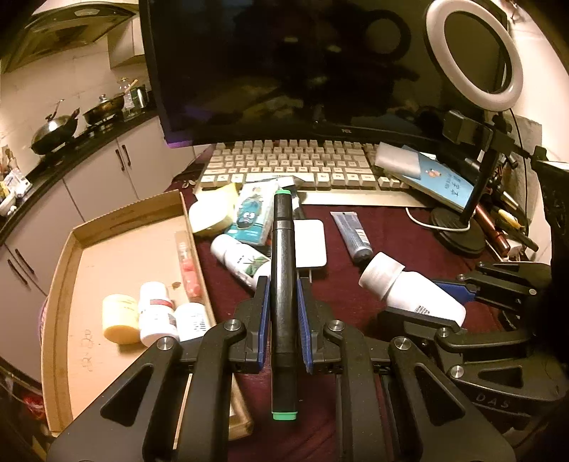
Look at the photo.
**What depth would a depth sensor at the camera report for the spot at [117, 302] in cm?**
14.4 centimetres.

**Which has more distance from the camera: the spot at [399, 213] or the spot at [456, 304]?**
The spot at [399, 213].

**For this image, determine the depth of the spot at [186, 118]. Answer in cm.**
35.4 centimetres.

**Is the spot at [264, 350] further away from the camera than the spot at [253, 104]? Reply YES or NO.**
NO.

